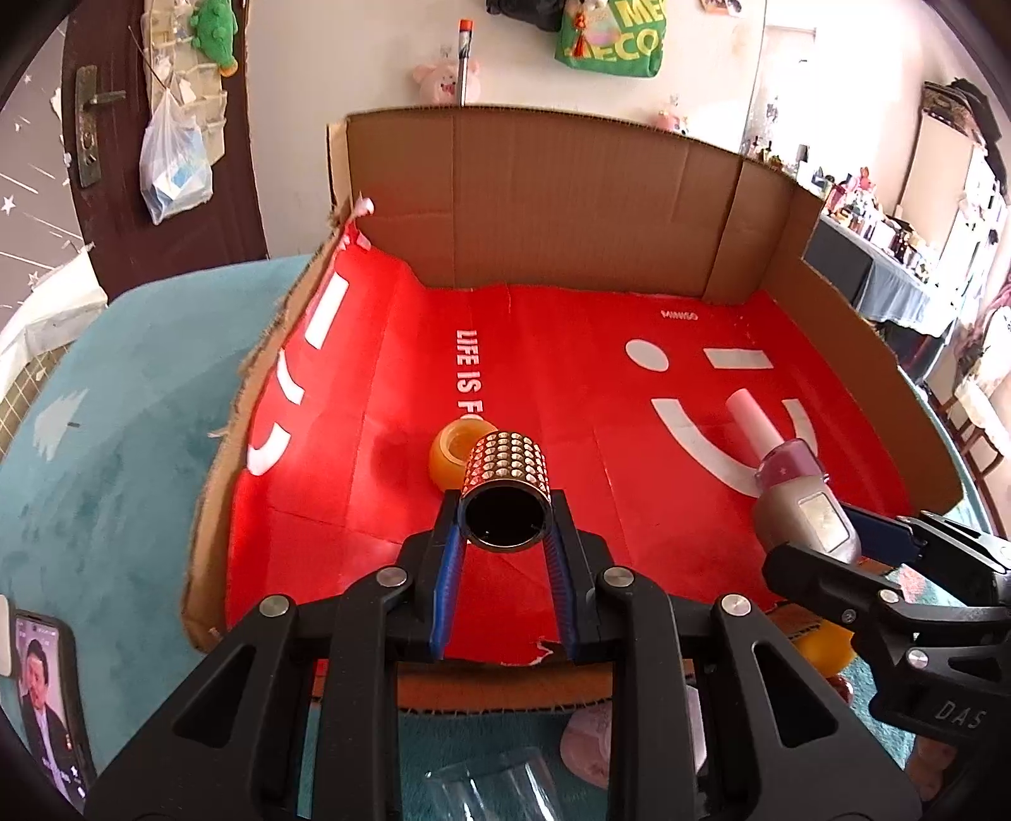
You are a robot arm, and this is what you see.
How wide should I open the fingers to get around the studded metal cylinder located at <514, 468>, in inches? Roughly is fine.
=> approx. 1 inch
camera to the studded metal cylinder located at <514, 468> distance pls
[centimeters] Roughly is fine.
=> approx. 10 centimeters
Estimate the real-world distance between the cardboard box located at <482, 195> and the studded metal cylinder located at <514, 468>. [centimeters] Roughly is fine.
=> approx. 21 centimeters
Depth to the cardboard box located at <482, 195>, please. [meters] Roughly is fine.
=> approx. 0.24 meters
